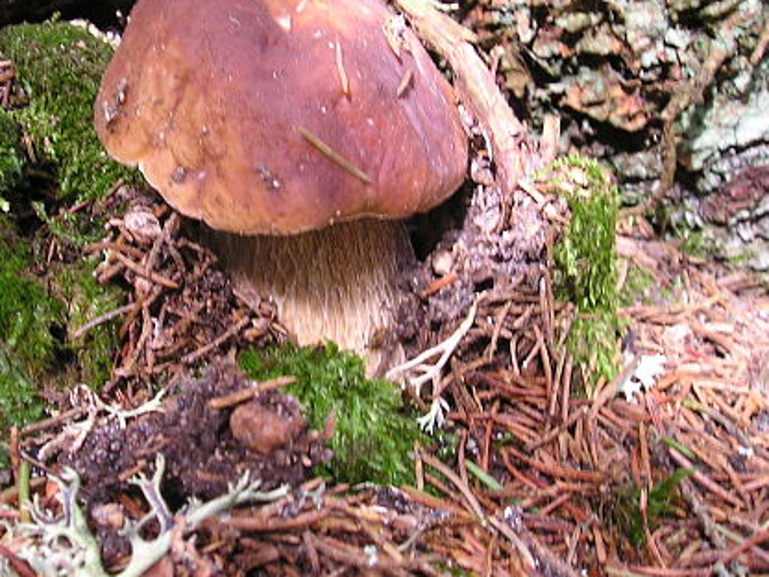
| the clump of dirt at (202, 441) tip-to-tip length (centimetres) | 4.9 |
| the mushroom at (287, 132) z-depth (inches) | 7.2 |
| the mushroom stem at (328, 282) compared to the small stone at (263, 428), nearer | small stone |
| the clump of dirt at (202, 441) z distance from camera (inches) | 6.9 |
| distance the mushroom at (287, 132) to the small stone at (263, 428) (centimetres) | 5.7 |
